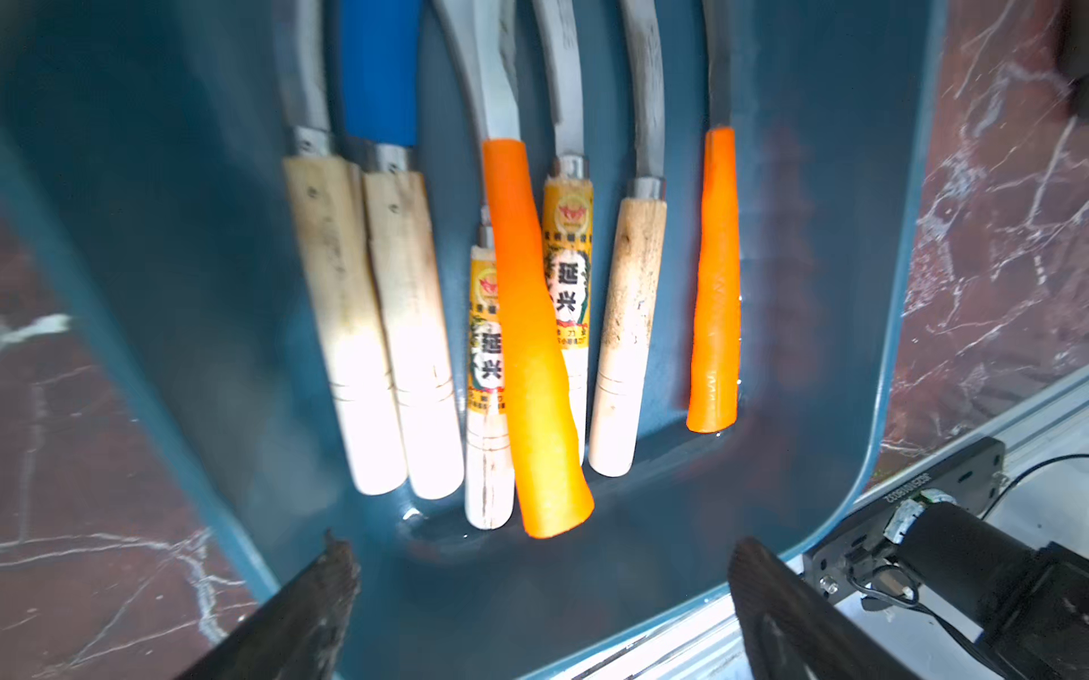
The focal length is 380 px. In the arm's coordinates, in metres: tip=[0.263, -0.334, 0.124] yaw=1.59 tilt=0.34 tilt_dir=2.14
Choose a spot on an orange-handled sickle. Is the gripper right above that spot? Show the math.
Orange-handled sickle: pixel (530, 353)
Spot straight below the gripper: (491, 406)
Gap right in the image ≈ 0.014 m
Gap up in the image ≈ 0.029 m
Image right, in the arm's axes = (cos(yaw), sin(yaw)) = (cos(1.59), sin(1.59)) = (-0.019, 1.000)
Image up, in the arm's axes = (-sin(yaw), cos(yaw)) = (-1.000, -0.019)
Move = gap right × image right + gap up × image up = 0.014 × (-0.019, 1.000) + 0.029 × (-1.000, -0.019) = (-0.029, 0.013) m
Goal = tip + move = (0.263, -0.334) + (-0.029, 0.013) = (0.234, -0.321) m
Length of the move = √((-0.029)² + 0.013²) = 0.032 m
Lined up (within 0.02 m)? 0.032 ≥ 0.02, so no
